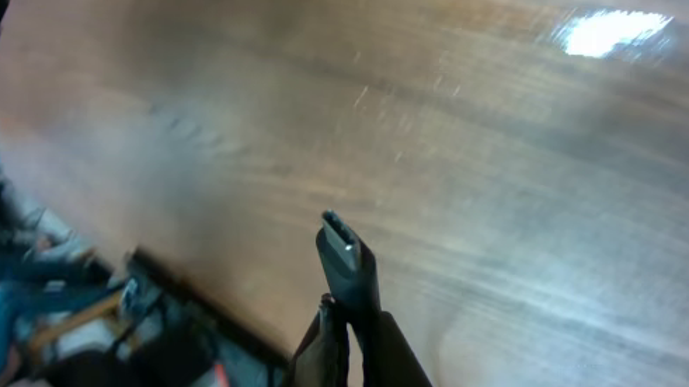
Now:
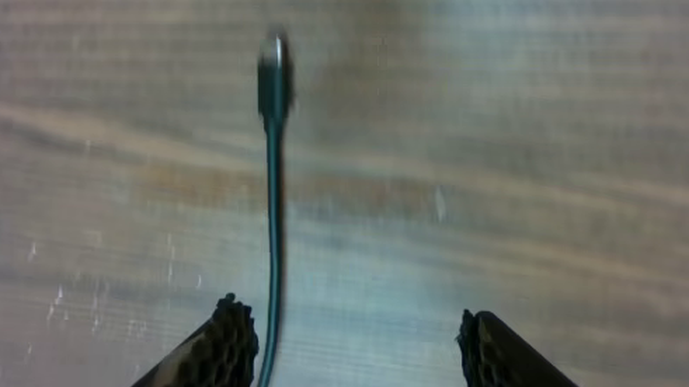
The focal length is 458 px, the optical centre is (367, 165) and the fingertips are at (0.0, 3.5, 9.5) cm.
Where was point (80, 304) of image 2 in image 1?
[375, 99]
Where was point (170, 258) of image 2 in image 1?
[441, 71]
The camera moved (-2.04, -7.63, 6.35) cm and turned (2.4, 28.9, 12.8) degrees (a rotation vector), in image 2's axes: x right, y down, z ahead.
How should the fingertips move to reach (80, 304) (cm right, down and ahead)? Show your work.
In image 1: (375, 99)
Lens distortion: small
Corrected for the turn = (375, 99) rotated by (-2.4, -28.9, -12.8) degrees = (112, 139)
Parallax in y = 139 - 304 = -165 px
Pixels from centre = 139 - 165 = -26 px
Depth = (focal length * move down - pixels from centre * move ahead) / parallax = (458 * (-7.63) - (-26) * 6.35) / (-165) = (-3494.54 - (-165.1)) / (-165) = -3329.44 / (-165) = 20.2 cm
Right of the camera ~ -12.9 cm
Down from the camera ~ 6.2 cm
Offset = (right, down, depth) - fingertips = (-12.9, 6.2, 20.2) - (0.0, 3.5, 9.5) = (-12.9, 2.7, 10.7) cm
Between the fingers? no
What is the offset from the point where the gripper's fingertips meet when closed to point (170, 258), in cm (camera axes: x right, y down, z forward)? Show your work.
In image 1: (441, 71)
Lens distortion: small
Corrected for the turn = (441, 71) rotated by (-2.4, -28.9, -12.8) degrees = (183, 98)
Parallax in y = 98 - 258 = -160 px
Pixels from centre = 98 - 165 = -67 px
Depth = (focal length * move down - pixels from centre * move ahead) / parallax = (458 * (-7.63) - (-67) * 6.35) / (-160) = (-3494.54 - (-425.45)) / (-160) = -3069.09 / (-160) = 19.2 cm
Right of the camera = (x - centre x) * depth / focal length = (170 - 367) * 19.2 / 458 = -8.3 cm
Down from the camera = (y - centre y) * depth / focal length = (258 - 165) * 19.2 / 458 = 3.9 cm
Offset = (right, down, depth) - fingertips = (-8.3, 3.9, 19.2) - (0.0, 3.5, 9.5) = (-8.3, 0.4, 9.7) cm
Between the fingers? no
